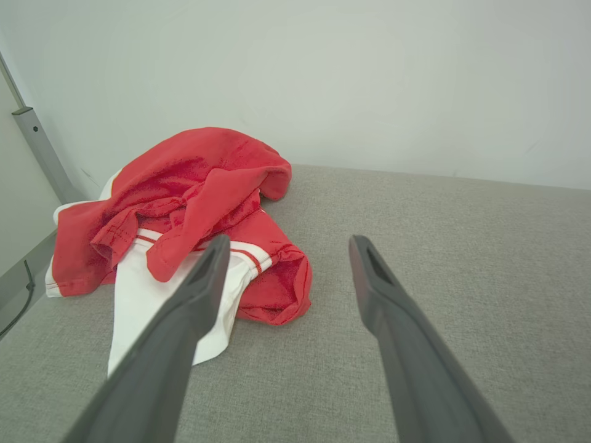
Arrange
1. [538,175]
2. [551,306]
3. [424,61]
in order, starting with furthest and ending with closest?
[538,175]
[424,61]
[551,306]

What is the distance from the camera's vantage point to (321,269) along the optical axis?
28.1cm

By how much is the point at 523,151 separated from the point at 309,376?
23.41 inches

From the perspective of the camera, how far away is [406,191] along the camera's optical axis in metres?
0.398

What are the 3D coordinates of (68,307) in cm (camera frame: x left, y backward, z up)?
(21.1, -26.9, -8.0)

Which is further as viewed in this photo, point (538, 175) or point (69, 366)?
point (538, 175)

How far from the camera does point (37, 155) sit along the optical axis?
0.652 metres

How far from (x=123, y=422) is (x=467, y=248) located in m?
0.323

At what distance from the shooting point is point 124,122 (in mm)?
656

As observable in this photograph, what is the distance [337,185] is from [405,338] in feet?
1.136

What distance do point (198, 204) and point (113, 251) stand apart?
89mm

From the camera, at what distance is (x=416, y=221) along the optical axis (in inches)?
13.29

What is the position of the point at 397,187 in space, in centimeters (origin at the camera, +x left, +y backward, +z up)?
(-13.7, -40.8, 4.7)

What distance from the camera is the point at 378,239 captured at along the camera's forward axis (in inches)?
12.31

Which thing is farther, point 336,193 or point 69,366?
point 336,193

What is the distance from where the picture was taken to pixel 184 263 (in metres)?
0.251

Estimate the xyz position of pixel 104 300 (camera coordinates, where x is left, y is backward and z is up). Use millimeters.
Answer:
(176, -270, -73)

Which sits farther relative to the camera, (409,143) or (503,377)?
(409,143)

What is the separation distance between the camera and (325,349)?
0.227 metres

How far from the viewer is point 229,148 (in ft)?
1.071

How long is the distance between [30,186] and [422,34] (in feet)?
2.809

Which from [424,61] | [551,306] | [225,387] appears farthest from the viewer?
[424,61]

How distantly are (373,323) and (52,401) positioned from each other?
25.6 centimetres
